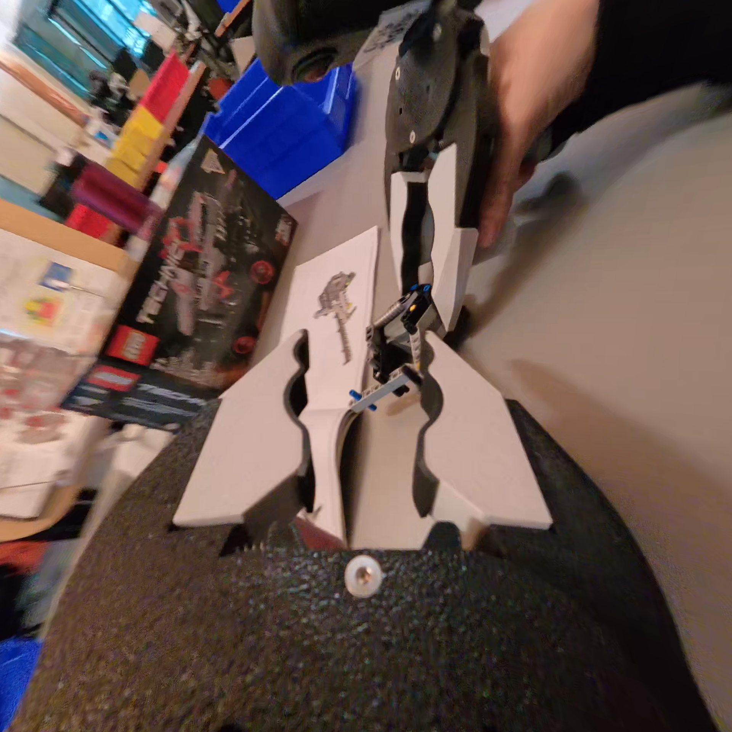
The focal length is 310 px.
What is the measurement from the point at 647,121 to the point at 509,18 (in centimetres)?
24.4

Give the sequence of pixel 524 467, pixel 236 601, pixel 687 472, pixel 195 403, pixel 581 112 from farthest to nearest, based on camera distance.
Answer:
pixel 195 403
pixel 581 112
pixel 687 472
pixel 524 467
pixel 236 601

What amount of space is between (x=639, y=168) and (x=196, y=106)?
7.851ft

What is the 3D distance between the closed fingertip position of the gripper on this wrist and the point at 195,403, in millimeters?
285

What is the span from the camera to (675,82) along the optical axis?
15.9cm

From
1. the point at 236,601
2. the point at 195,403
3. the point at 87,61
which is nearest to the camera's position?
the point at 236,601

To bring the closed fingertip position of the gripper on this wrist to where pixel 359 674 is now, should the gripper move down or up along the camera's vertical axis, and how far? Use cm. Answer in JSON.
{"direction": "down", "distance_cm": 5.5}

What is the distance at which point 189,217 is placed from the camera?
0.32m

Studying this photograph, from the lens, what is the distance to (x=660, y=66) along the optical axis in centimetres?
15.2

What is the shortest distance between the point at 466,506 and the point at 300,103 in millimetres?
468

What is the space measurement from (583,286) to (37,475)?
0.52m

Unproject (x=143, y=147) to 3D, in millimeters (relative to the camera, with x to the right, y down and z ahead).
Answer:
(-1119, -1098, 1542)

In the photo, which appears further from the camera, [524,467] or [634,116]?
[634,116]

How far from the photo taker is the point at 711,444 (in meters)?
0.13

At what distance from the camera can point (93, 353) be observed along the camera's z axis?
273 millimetres

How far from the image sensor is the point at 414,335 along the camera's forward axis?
0.632ft

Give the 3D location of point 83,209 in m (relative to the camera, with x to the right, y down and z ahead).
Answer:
(-1.280, -0.710, 1.393)

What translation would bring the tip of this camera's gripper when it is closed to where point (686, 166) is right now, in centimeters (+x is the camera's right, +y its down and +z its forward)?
(18.6, -10.2, 2.6)

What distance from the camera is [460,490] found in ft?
0.22

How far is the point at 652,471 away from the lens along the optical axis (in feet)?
0.47

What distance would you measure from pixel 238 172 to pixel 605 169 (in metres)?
0.36

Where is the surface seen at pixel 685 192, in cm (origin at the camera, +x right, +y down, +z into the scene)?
(18.1, -9.8, 17.4)

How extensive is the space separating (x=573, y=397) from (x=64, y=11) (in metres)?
8.03

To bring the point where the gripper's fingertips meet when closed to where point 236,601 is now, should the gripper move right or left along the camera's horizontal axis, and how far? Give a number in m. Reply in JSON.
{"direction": "left", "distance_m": 0.020}

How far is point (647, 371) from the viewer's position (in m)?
0.16

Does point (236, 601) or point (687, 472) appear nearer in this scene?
point (236, 601)
